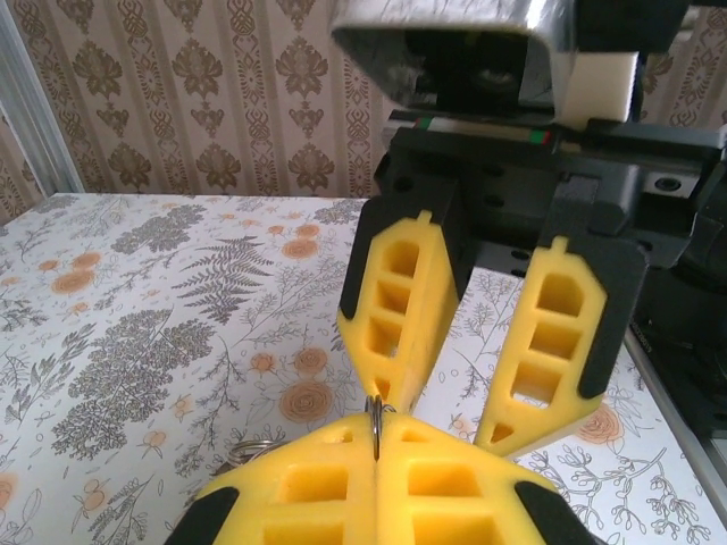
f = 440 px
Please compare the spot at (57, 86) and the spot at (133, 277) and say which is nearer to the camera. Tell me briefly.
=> The nearer one is the spot at (133, 277).
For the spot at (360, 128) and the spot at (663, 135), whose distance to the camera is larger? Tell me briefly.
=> The spot at (360, 128) is the more distant one.
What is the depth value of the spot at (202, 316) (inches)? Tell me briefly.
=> About 16.1 inches from the camera.
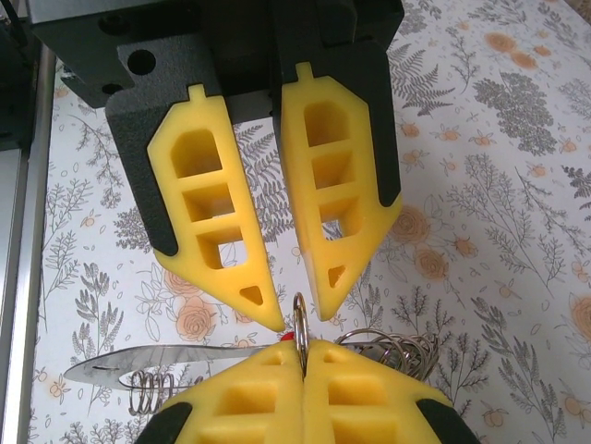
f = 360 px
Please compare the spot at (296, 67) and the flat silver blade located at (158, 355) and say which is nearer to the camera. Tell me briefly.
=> The nearer one is the spot at (296, 67).
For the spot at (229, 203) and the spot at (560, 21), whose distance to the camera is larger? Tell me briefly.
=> The spot at (560, 21) is the more distant one.
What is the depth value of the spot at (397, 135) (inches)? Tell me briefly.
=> About 15.0 inches from the camera.
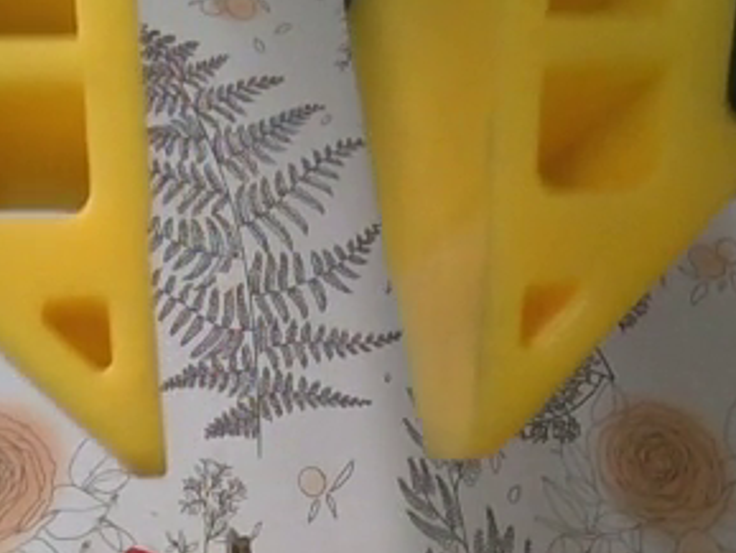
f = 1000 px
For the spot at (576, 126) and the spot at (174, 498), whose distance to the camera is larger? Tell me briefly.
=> The spot at (174, 498) is the more distant one.
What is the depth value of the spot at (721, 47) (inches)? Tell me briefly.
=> About 3.3 inches from the camera.
